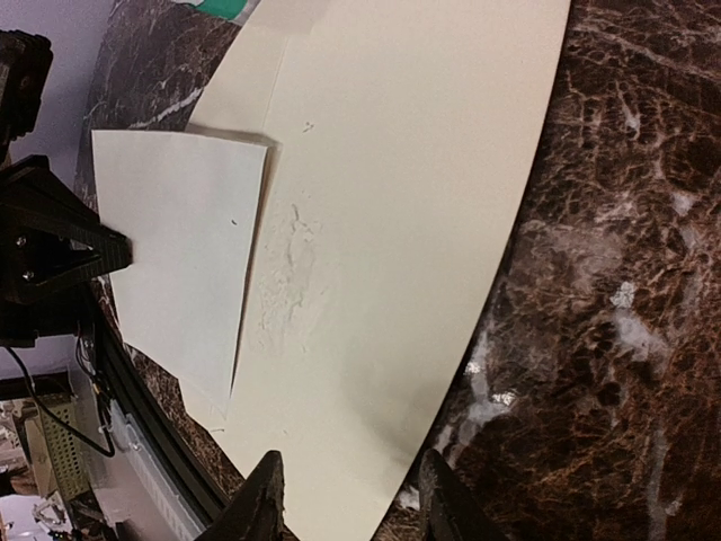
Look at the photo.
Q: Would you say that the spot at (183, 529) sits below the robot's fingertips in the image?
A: yes
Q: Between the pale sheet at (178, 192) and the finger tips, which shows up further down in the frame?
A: the finger tips
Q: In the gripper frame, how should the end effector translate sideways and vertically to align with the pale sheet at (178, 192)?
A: left: 7.8 cm, up: 5.1 cm
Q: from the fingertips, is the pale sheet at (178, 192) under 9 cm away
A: no
